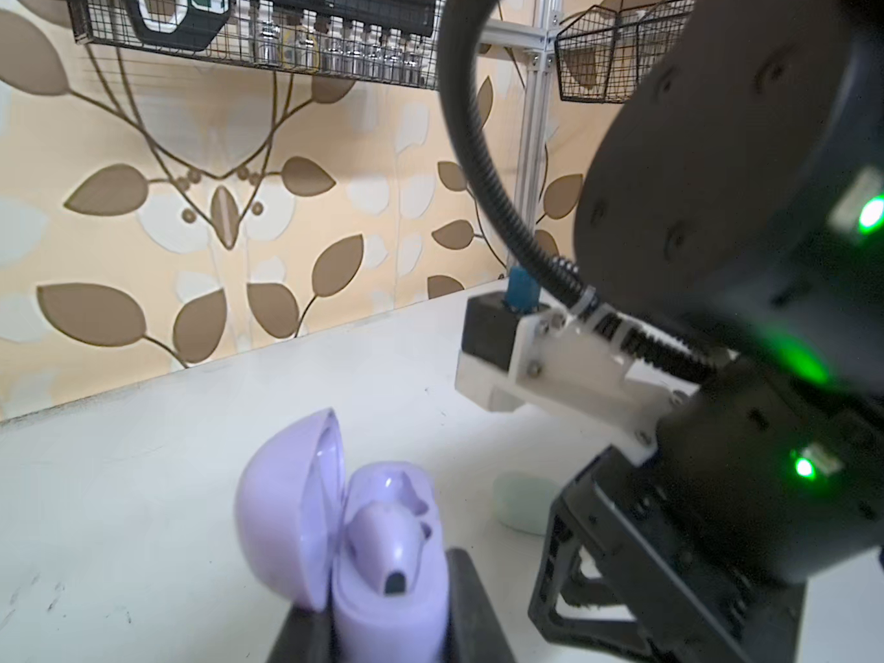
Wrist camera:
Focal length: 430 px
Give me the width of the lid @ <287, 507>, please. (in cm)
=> roughly 2.0 centimetres
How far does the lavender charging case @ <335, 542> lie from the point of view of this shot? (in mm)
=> roughly 83 millimetres
